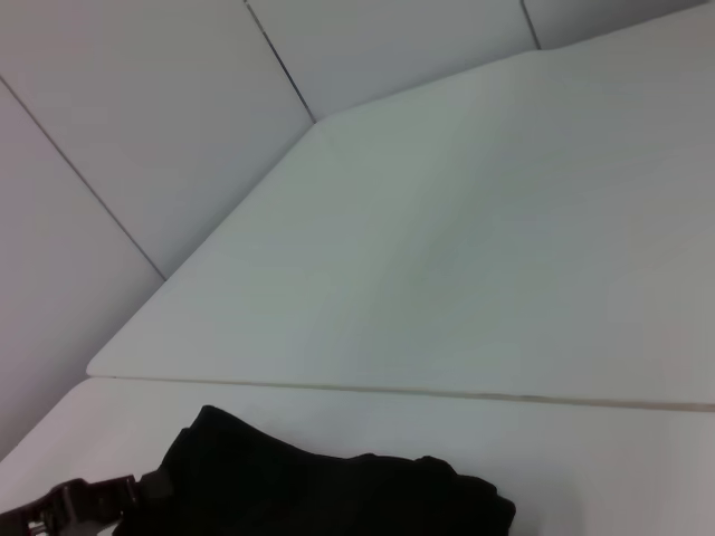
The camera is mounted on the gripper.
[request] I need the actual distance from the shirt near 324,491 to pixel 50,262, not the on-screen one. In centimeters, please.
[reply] 57.5
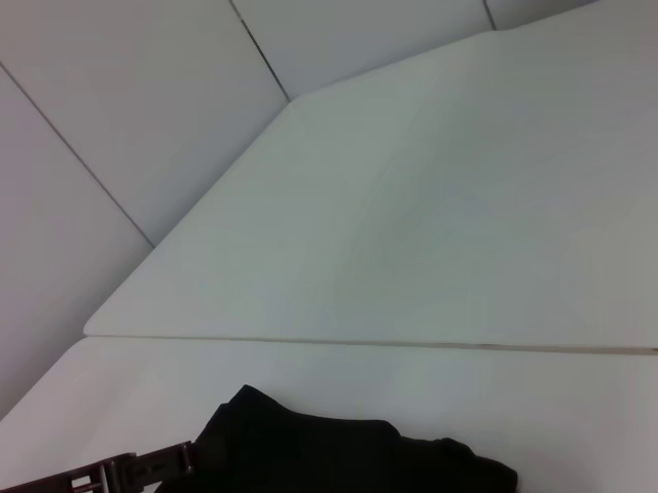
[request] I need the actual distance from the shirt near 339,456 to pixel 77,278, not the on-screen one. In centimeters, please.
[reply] 61.4
